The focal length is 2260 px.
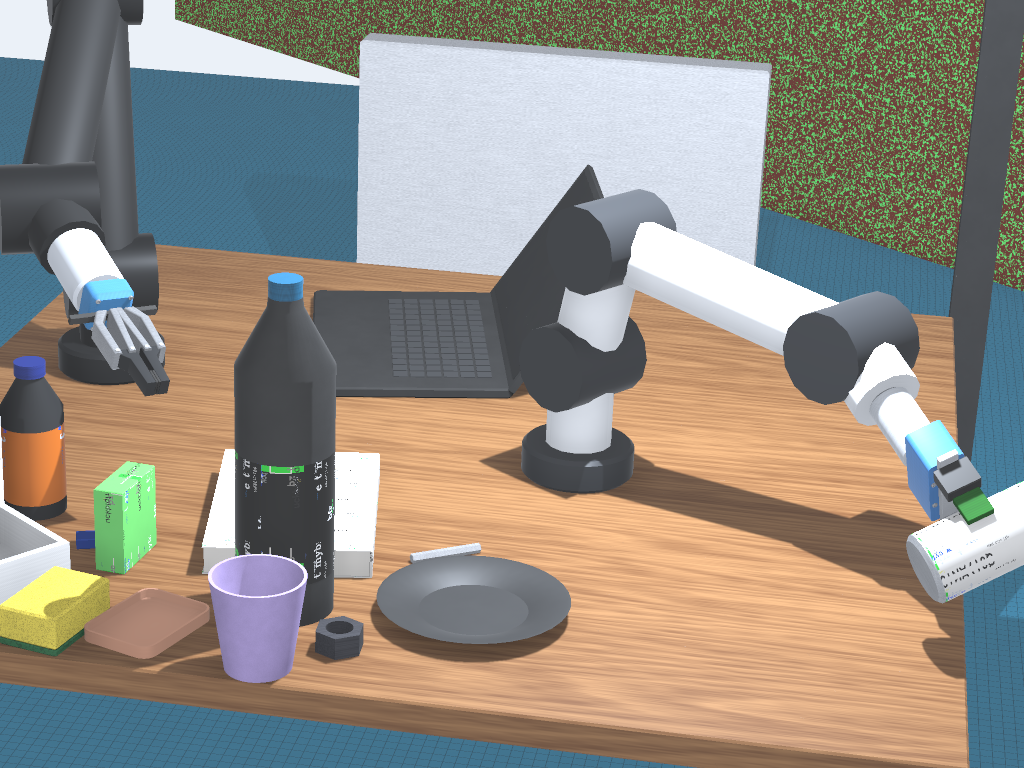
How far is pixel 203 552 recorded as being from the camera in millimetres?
2130

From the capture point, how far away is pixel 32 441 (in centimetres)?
215.0

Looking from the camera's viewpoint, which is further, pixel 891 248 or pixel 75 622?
pixel 891 248

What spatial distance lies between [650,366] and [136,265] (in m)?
0.604

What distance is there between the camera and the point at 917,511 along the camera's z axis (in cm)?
228.2

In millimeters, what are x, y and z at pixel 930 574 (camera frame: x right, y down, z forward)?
(363, 165, 1959)

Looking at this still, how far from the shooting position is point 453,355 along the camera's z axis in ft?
8.558

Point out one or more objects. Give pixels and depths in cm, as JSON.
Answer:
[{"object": "sponge", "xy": [53, 610], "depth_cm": 192.9}, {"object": "plate", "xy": [473, 599], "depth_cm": 205.2}]

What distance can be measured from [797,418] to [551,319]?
29.5cm

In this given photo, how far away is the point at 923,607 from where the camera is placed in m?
2.081

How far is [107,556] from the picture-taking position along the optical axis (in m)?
2.077

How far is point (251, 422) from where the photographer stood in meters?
1.932

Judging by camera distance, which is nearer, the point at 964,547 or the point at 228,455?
the point at 964,547

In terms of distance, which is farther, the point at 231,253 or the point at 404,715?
the point at 231,253

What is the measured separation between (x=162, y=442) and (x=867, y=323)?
2.491ft

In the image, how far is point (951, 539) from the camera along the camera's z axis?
195.7 centimetres

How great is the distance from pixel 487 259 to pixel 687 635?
2.001 meters

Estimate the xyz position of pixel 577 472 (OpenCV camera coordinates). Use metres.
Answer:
(0.066, 0.089, 2.278)
